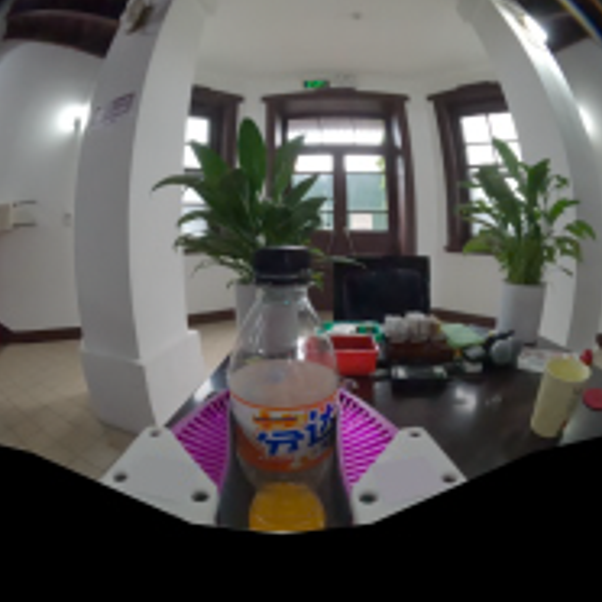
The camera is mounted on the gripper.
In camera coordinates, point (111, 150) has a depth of 2.5 feet.
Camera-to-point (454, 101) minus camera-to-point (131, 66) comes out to 6.1 feet.
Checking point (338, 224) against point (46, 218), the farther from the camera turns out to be point (338, 224).
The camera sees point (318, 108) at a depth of 10.3 feet.
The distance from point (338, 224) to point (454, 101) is 8.0 feet.
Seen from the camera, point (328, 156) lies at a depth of 11.5 feet.
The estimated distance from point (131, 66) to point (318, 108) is 10.3 feet.
